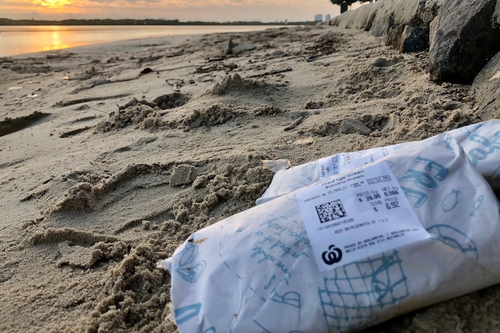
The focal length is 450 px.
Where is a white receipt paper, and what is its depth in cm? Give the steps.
Location: (358, 216)
Edges: (305, 224), (412, 209)
Apparent size = √((412 − 305)² + (224 − 209)²) = 108 px
Actual size ≈ 6.0 cm
Depth = focal length × actual size / apparent size = 450 × 6.0 / 108 = 25.0 cm
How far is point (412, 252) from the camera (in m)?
0.230
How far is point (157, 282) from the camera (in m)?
0.337
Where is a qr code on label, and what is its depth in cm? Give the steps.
Location: (330, 211)
Edges: (318, 213), (344, 208)
Apparent size = √((344 − 318)² + (213 − 208)²) = 26 px
Actual size ≈ 1.6 cm
Depth = focal length × actual size / apparent size = 450 × 1.6 / 26 = 27.7 cm
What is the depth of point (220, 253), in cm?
26.8
